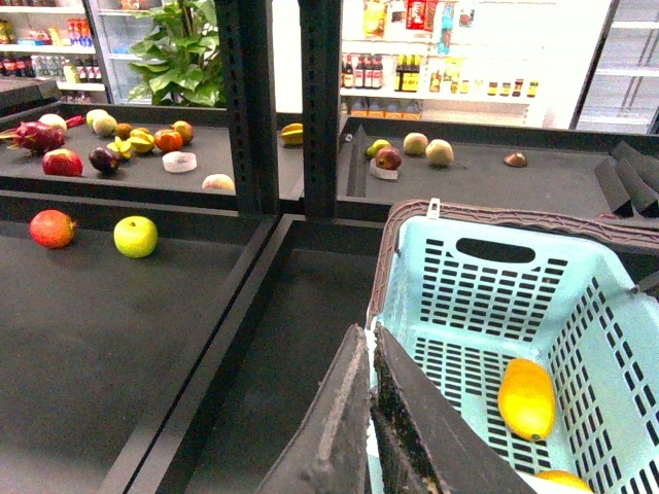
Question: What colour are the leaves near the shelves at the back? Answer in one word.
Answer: Green

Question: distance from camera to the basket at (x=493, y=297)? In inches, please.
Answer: 23.6 inches

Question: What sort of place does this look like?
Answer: A shop with produce displays

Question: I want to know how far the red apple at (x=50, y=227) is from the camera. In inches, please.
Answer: 33.3 inches

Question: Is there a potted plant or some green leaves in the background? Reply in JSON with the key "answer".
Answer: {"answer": "yes"}

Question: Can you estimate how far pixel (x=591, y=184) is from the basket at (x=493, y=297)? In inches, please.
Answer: 33.8 inches

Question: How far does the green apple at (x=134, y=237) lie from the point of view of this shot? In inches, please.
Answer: 32.1 inches

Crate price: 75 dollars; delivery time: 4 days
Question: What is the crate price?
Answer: 75 dollars

